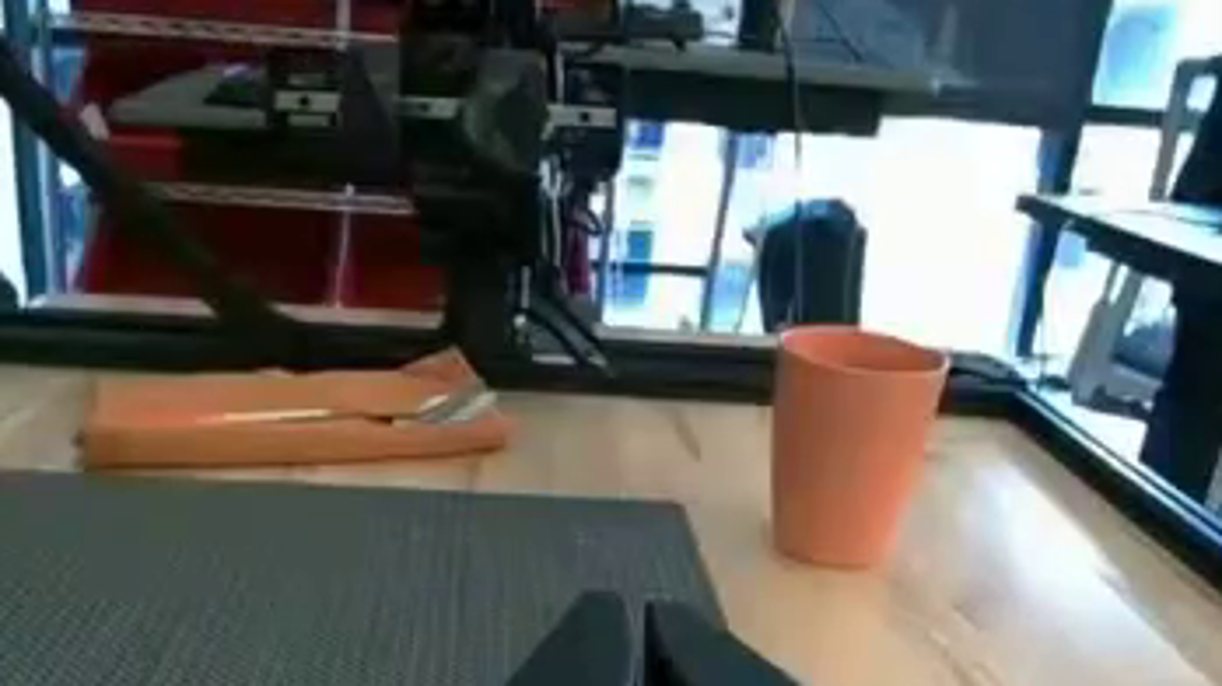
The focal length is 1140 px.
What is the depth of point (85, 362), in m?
0.757
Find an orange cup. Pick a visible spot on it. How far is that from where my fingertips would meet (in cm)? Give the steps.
Where the fingertips would meet: at (643, 647), depth: about 10.9 cm
Orange cup: at (863, 379), depth: about 50.2 cm
Forward = object depth - fingertip depth = 50.2 - 10.9 = 39.3 cm
Right of the fingertips: about 13.5 cm
Down from the fingertips: about -5.1 cm
Distance = sqrt(forward^2 + right^2 + down^2) = sqrt(39.3^2 + 13.5^2 + (-5.1)^2) = 41.9 cm
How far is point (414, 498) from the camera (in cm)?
58.2
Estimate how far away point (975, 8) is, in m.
2.398
